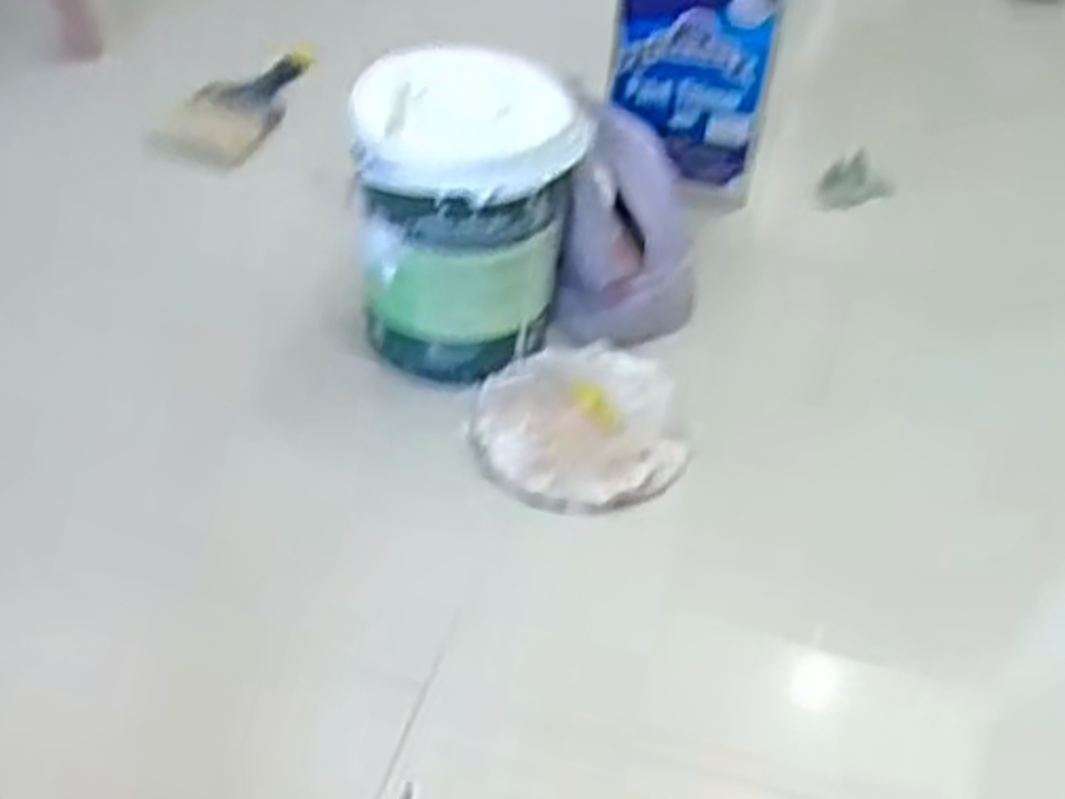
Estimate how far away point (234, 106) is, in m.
1.355
